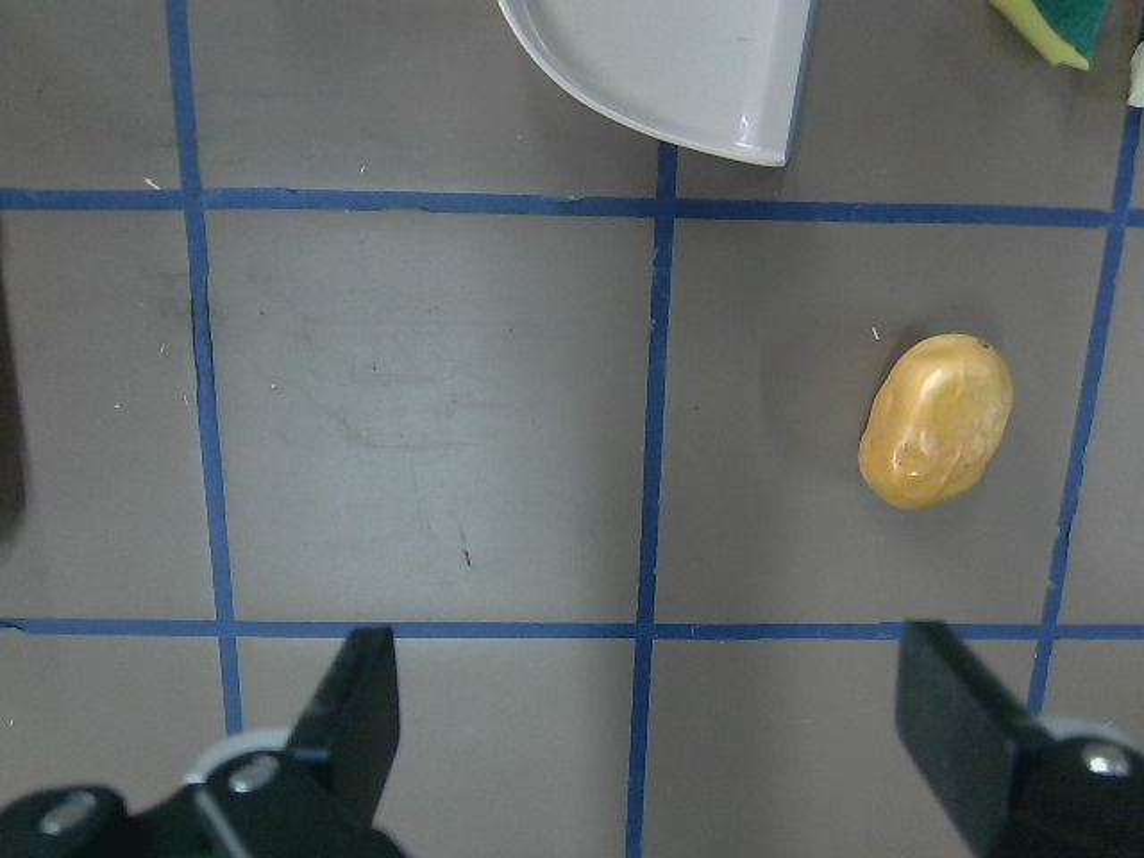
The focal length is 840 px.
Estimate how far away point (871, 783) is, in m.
0.52
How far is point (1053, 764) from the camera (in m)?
0.10
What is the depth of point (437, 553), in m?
0.47
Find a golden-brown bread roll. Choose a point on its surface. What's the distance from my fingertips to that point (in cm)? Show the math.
Where the fingertips would meet: pixel (646, 629), depth ≈ 15.9 cm
Golden-brown bread roll: pixel (935, 419), depth ≈ 40.8 cm
Ahead = object depth - fingertip depth = 40.8 - 15.9 = 24.9 cm
Right of the fingertips ≈ 15.9 cm
Down from the fingertips ≈ -4.3 cm
Total distance = √(ahead² + right² + down²) = √(24.9² + 15.9² + (-4.3)²) = 29.9 cm
